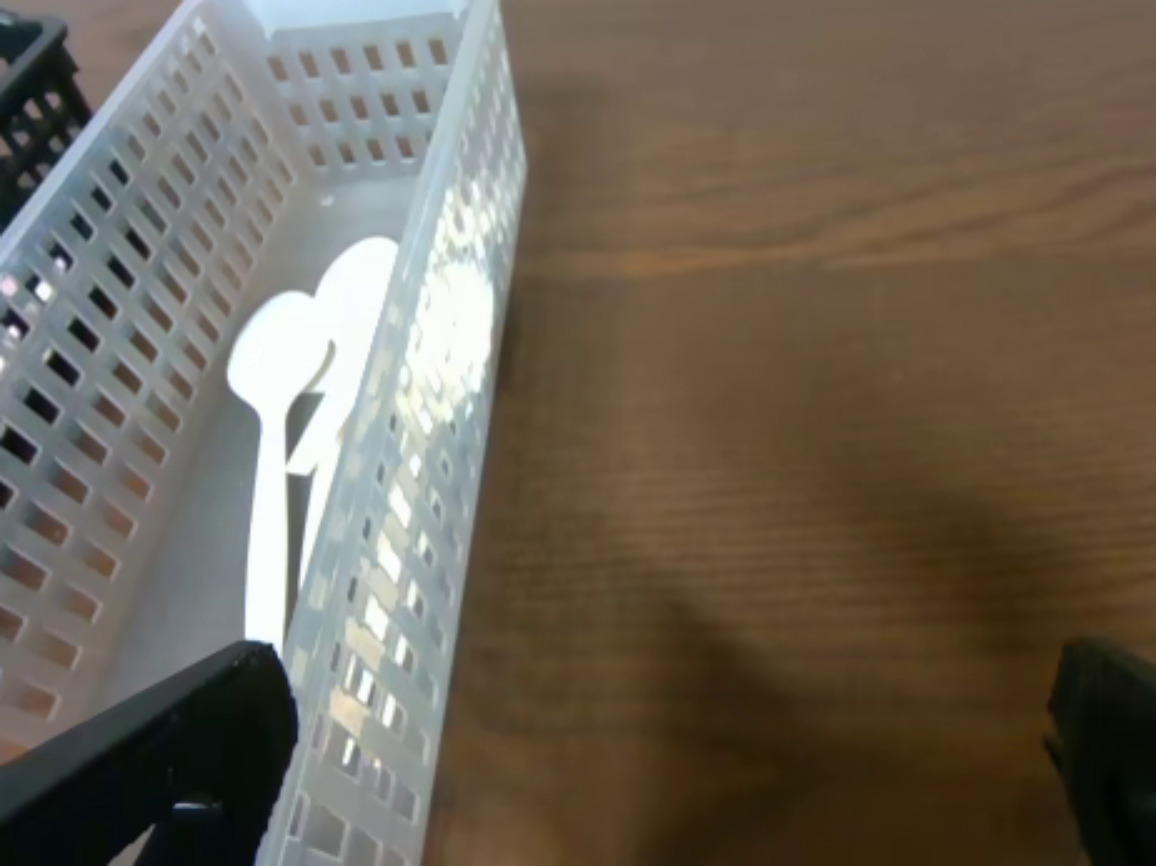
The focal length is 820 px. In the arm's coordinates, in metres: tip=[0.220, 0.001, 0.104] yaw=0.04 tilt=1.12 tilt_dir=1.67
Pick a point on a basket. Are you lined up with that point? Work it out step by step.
Basket: at (304, 128)
Where the gripper would land, going straight down: below the image
Gap right in the image: about -0.163 m
Gap up in the image: about 0.280 m
Image right, in the arm's axes = (cos(yaw), sin(yaw)) = (cos(0.04), sin(0.04)) = (0.999, 0.040)
Image up, in the arm's axes = (-sin(yaw), cos(yaw)) = (-0.040, 0.999)
Move = gap right * image right + gap up * image up = -0.163 * (0.999, 0.040) + 0.280 * (-0.040, 0.999) = (-0.174, 0.273) m
Target = tip + move = (0.220, 0.001) + (-0.174, 0.273) = (0.046, 0.274) m
Length of the move = sqrt((-0.174)^2 + 0.273^2) = 0.324 m
Lined up (within 0.02 m)? 0.324 >= 0.02, so no
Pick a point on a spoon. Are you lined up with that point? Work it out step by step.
Spoon: at (281, 344)
Where the gripper would land, going straight down: below the image
Gap right in the image: about -0.151 m
Gap up in the image: about 0.174 m
Image right, in the arm's axes = (cos(yaw), sin(yaw)) = (cos(0.04), sin(0.04)) = (0.999, 0.040)
Image up, in the arm's axes = (-sin(yaw), cos(yaw)) = (-0.040, 0.999)
Move = gap right * image right + gap up * image up = -0.151 * (0.999, 0.040) + 0.174 * (-0.040, 0.999) = (-0.158, 0.168) m
Target = tip + move = (0.220, 0.001) + (-0.158, 0.168) = (0.062, 0.169) m
Length of the move = sqrt((-0.158)^2 + 0.168^2) = 0.231 m
Lined up (within 0.02 m)? 0.231 >= 0.02, so no
